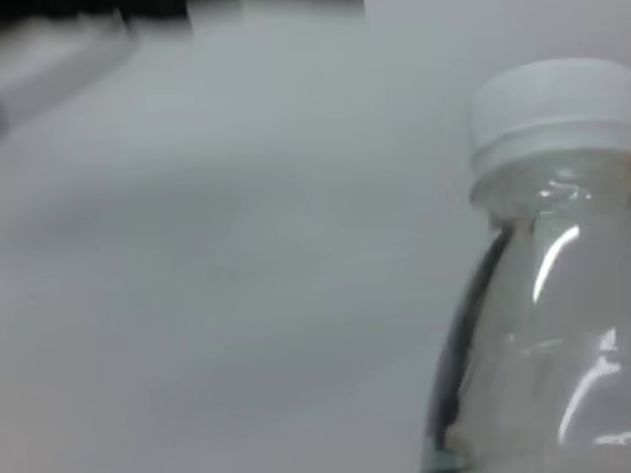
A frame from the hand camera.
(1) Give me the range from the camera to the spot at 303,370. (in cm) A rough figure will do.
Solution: I'd say 45 centimetres.
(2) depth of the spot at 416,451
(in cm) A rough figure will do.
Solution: Maybe 40 centimetres.
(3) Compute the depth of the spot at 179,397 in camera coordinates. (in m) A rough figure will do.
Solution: Somewhere near 0.45 metres.
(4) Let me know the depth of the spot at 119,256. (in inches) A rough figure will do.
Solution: 21 inches.
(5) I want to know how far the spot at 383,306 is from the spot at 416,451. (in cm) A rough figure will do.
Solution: Best guess: 8 centimetres.
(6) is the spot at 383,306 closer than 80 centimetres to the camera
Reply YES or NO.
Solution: YES
